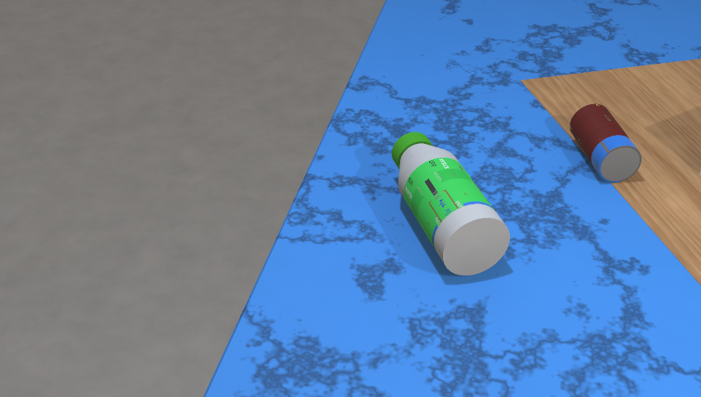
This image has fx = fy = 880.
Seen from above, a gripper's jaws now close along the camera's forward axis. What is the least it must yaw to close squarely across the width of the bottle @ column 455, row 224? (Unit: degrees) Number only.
72
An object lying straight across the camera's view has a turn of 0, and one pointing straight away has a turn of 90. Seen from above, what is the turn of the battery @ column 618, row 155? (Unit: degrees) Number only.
81
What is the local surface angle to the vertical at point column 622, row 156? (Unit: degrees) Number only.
0
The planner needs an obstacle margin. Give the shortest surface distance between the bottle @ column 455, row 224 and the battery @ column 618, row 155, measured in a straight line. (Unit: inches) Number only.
4.2
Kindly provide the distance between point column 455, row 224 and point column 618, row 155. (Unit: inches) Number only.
6.6
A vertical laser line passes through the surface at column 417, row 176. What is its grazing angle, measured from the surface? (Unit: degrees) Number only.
42
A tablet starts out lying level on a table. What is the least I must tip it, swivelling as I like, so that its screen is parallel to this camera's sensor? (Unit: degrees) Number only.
54
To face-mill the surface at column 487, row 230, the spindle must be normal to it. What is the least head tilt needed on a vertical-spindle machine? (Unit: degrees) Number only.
90
